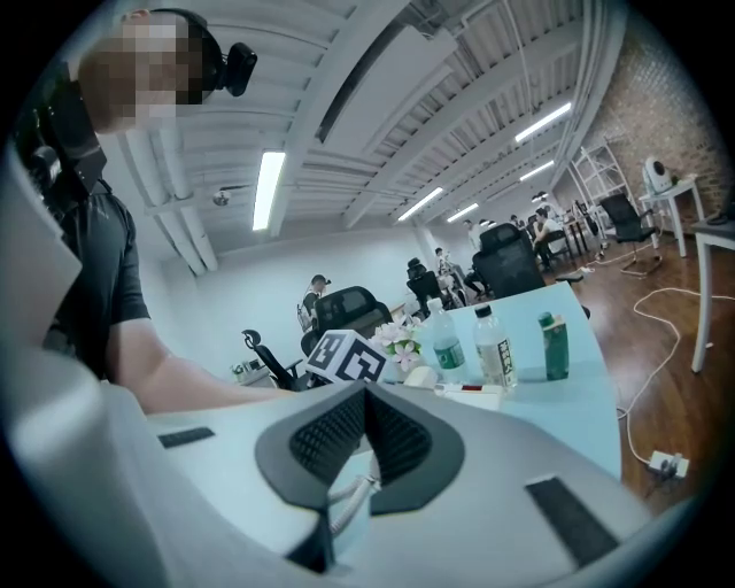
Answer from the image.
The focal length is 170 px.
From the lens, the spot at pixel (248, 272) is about 2495 mm away.
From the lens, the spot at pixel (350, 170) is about 2478 mm away.
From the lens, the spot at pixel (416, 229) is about 4803 mm away.
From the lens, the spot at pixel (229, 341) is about 2137 mm away.
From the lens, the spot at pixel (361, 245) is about 3712 mm away.
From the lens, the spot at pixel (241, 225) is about 2445 mm away.
